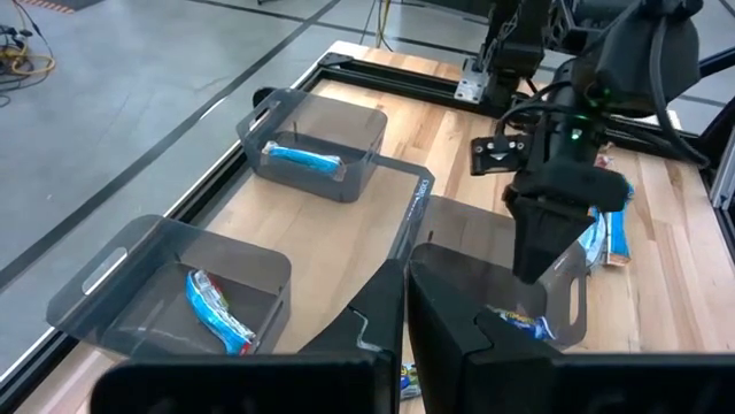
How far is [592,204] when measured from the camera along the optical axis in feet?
0.89

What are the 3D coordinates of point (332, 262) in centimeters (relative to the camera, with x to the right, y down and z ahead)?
(-4.9, 6.7, 47.7)

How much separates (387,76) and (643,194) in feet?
1.70

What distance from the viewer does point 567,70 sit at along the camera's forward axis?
338 mm

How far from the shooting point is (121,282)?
399mm

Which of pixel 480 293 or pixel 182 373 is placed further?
pixel 480 293

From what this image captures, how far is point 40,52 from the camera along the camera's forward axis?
8.457 ft

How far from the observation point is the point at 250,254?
0.40 meters

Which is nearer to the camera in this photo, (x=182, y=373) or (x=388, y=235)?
(x=182, y=373)

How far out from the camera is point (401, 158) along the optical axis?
2.048ft

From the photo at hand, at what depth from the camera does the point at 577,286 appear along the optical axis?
396mm

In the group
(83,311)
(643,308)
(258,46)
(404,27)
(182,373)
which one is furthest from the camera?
(404,27)

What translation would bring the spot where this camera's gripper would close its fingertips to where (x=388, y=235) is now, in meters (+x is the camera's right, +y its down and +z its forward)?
(0.015, 0.015, 0.402)

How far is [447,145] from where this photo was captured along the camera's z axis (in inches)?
25.66

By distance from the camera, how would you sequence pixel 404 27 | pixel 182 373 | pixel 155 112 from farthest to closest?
pixel 404 27
pixel 155 112
pixel 182 373

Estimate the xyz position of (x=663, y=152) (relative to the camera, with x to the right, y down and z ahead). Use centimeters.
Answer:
(52.1, -10.3, 65.5)

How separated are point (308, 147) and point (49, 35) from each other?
3331 mm

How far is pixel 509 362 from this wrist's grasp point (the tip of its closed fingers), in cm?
6.5

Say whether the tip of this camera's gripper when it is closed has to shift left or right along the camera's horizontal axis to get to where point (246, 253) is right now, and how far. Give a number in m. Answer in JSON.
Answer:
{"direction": "left", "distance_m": 0.145}

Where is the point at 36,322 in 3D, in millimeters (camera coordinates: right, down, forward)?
(-1198, 401, 1319)

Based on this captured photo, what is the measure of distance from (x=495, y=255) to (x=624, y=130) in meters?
0.41

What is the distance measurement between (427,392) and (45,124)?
8.996 ft

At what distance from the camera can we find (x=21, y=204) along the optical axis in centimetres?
167.8

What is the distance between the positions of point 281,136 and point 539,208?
0.46m

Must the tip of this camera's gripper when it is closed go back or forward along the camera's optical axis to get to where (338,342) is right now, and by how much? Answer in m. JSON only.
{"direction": "back", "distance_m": 0.048}

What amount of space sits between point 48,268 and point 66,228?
20.5 cm
